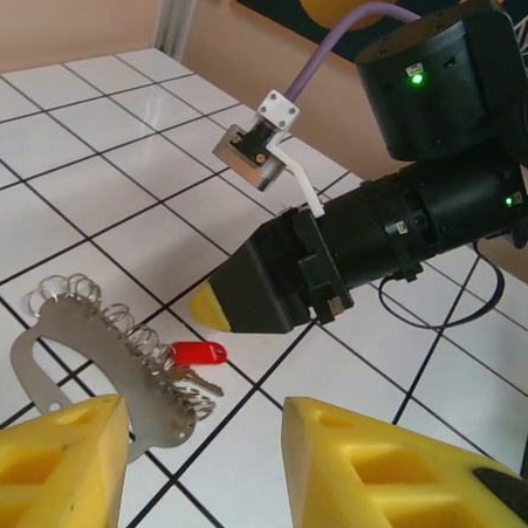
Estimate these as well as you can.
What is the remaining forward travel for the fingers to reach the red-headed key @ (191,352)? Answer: around 21.6 cm
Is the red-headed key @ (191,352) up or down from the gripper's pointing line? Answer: down
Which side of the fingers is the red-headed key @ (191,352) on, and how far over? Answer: 0.8 cm to the left
